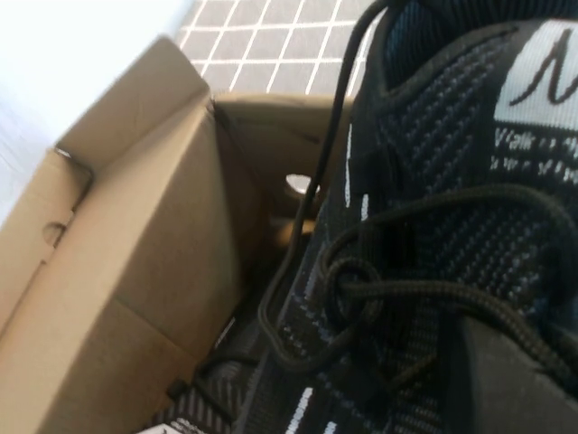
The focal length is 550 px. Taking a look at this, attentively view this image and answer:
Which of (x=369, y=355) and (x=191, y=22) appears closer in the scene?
(x=369, y=355)

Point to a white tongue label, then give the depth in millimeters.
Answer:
[542,76], 100 millimeters

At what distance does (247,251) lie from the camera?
1.155ft

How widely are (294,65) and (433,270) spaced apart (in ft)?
1.453

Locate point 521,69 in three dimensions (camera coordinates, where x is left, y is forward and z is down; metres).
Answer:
(-0.043, 0.102, -0.029)

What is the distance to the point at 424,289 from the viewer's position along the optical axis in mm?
103

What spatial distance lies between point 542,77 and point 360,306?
0.188 ft

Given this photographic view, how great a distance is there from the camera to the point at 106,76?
1.753ft

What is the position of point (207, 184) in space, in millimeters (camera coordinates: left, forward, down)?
(44, 302, -24)

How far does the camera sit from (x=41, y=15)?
46.6cm

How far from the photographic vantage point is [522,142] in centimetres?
10.1

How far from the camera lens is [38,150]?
0.471 m

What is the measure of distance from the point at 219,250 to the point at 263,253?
0.053 m

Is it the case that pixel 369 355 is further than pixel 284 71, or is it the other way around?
pixel 284 71

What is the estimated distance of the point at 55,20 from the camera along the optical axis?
48.0 cm

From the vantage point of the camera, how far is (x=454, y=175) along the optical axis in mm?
110

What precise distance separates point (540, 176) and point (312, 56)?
0.455 meters

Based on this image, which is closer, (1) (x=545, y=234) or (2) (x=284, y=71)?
(1) (x=545, y=234)
